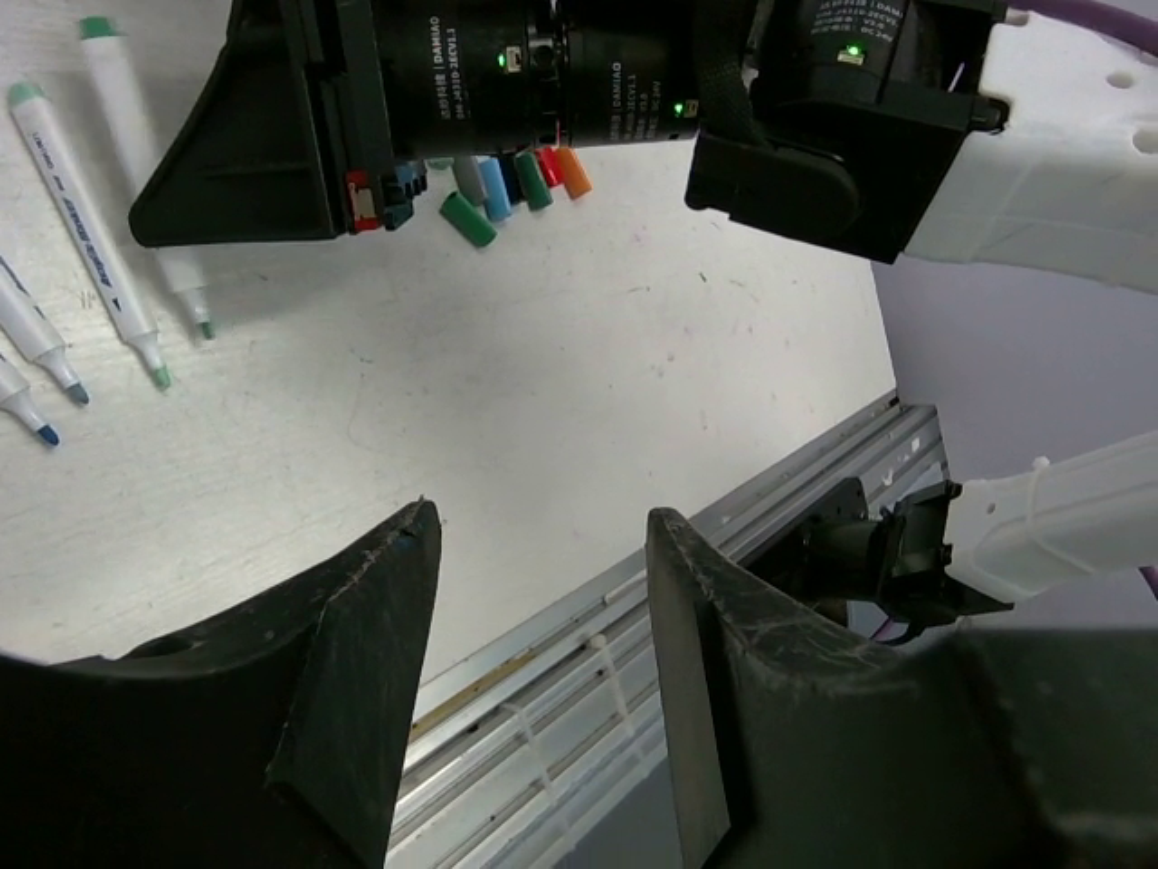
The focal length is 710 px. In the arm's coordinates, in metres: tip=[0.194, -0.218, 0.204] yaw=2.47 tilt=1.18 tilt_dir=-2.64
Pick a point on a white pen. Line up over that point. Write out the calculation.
White pen: at (38, 122)
Going straight down, the gripper lands at: (231, 528)
Error right in the picture ≈ -0.078 m
Error up in the picture ≈ 0.140 m
Picture right, in the arm's axes = (cos(yaw), sin(yaw)) = (cos(2.47), sin(2.47)) = (-0.783, 0.622)
Picture up, in the arm's axes = (-sin(yaw), cos(yaw)) = (-0.622, -0.783)
Move = error right × picture right + error up × picture up = -0.078 × (-0.783, 0.622) + 0.140 × (-0.622, -0.783) = (-0.026, -0.158) m
Goal = tip + move = (0.194, -0.218) + (-0.026, -0.158) = (0.168, -0.376) m
Length of the move = √((-0.026)² + (-0.158)²) = 0.160 m
Lined up already (within 0.02 m)? 0.160 ≥ 0.02, so no
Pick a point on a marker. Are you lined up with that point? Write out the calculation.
Marker: at (105, 49)
Going straight down, the gripper lands at: (231, 528)
Error right in the picture ≈ -0.061 m
Error up in the picture ≈ 0.179 m
Picture right, in the arm's axes = (cos(yaw), sin(yaw)) = (cos(2.47), sin(2.47)) = (-0.783, 0.622)
Picture up, in the arm's axes = (-sin(yaw), cos(yaw)) = (-0.622, -0.783)
Move = error right × picture right + error up × picture up = -0.061 × (-0.783, 0.622) + 0.179 × (-0.622, -0.783) = (-0.064, -0.178) m
Goal = tip + move = (0.194, -0.218) + (-0.064, -0.178) = (0.130, -0.396) m
Length of the move = √((-0.064)² + (-0.178)²) = 0.189 m
Lined up (within 0.02 m)? 0.189 ≥ 0.02, so no
